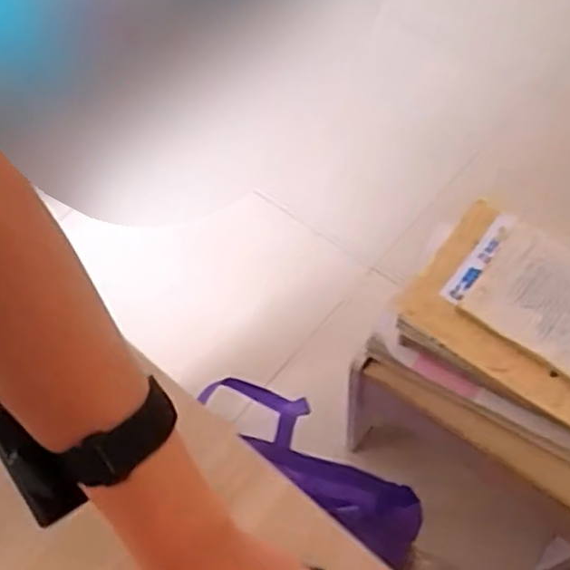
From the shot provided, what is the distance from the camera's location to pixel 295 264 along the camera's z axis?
4.777ft

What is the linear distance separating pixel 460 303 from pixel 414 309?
6.0 centimetres

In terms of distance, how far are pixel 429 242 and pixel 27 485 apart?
1.074 meters

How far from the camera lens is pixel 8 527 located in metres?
0.448

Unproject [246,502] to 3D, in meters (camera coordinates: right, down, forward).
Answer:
(-0.024, 0.138, 0.435)

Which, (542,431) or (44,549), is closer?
(44,549)

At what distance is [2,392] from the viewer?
0.331 meters

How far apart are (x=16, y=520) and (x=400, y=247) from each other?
3.421ft

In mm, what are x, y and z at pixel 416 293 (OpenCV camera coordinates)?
(160, 10, 847)

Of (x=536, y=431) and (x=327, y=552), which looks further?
(x=536, y=431)

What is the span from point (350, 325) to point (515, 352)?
630 mm

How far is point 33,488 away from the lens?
1.181 feet

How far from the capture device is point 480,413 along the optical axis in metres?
0.847

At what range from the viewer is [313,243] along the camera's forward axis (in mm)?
1467

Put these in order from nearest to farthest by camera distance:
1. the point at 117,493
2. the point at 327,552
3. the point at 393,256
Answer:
the point at 117,493 < the point at 327,552 < the point at 393,256

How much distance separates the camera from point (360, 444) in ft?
4.280

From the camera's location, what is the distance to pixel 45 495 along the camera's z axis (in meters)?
0.361

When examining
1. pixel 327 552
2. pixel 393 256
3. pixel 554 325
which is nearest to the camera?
pixel 327 552

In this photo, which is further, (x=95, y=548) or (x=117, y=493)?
(x=95, y=548)

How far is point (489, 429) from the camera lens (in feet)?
2.789

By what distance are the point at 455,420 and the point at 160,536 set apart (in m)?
0.584

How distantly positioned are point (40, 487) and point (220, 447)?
125 millimetres

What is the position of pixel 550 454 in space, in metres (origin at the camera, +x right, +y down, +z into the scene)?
(0.321, 0.204, 0.826)
